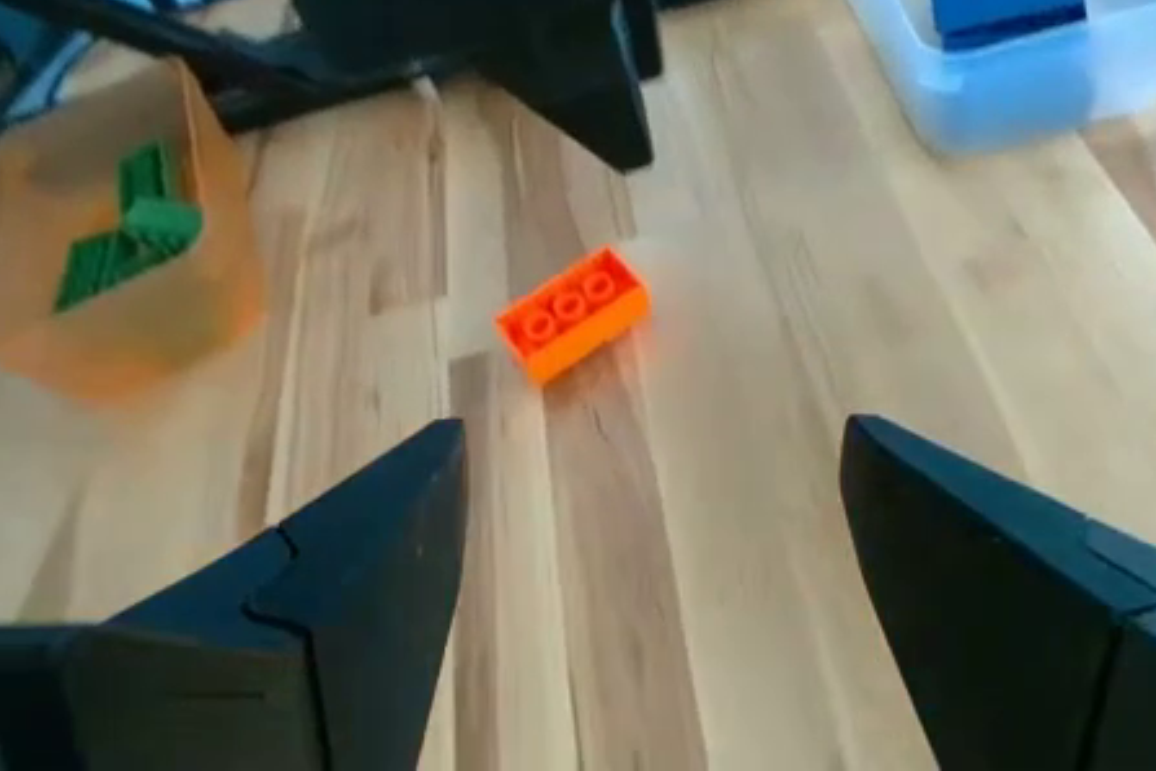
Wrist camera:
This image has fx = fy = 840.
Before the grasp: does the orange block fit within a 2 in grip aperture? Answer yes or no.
yes

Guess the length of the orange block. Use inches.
2.6

